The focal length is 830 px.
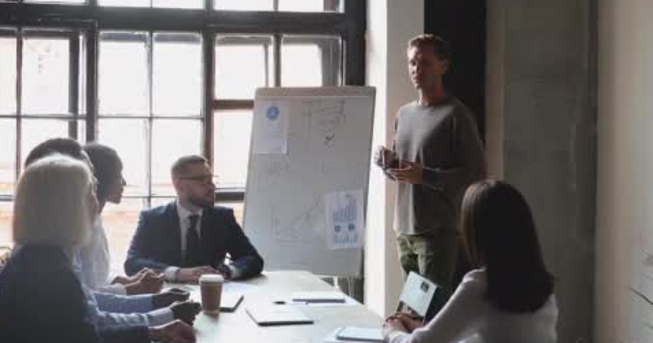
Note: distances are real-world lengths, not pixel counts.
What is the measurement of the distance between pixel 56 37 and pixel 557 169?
2711 millimetres

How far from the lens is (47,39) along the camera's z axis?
14.2 ft

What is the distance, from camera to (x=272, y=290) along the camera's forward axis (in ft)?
9.88

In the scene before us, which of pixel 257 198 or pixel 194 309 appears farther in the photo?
pixel 257 198

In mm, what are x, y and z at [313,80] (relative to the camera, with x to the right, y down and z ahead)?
(-73, -509, 4613)

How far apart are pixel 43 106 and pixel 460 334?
3.01 meters

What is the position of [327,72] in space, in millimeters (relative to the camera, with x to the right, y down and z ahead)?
(3, -559, 4643)

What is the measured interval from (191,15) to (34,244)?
2.81 m

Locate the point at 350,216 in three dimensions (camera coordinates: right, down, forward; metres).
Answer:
(0.12, 0.22, 4.11)

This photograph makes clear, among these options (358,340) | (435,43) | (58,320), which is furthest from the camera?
(435,43)

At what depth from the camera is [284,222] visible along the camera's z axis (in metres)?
4.12

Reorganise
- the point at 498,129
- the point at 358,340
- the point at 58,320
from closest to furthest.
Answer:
the point at 58,320
the point at 358,340
the point at 498,129

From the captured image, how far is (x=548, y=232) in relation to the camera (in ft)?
14.2

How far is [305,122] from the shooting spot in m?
4.16

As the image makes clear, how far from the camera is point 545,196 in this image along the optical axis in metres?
4.30

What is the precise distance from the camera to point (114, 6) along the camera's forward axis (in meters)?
4.34

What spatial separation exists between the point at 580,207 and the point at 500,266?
95.8 inches

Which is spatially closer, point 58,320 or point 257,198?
point 58,320

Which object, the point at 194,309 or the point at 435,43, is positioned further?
the point at 435,43

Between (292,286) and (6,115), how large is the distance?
206 centimetres

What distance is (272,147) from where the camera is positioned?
417 cm

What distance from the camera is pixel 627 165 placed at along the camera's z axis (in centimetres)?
401

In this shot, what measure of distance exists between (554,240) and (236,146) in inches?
69.2
